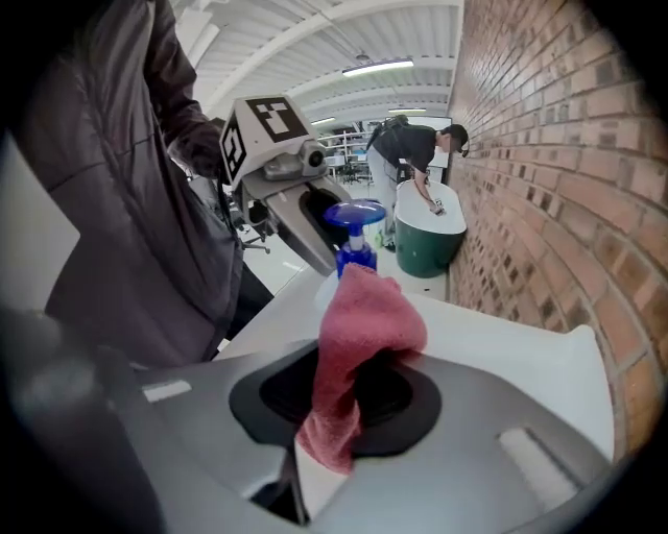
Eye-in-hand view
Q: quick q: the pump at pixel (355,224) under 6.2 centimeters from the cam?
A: no
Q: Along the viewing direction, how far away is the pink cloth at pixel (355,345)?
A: 7 centimeters
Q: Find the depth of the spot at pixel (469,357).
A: 15 centimeters
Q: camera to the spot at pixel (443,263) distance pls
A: 120 centimeters
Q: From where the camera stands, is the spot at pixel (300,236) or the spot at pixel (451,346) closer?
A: the spot at pixel (300,236)
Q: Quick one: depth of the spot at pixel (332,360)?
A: 8 centimeters
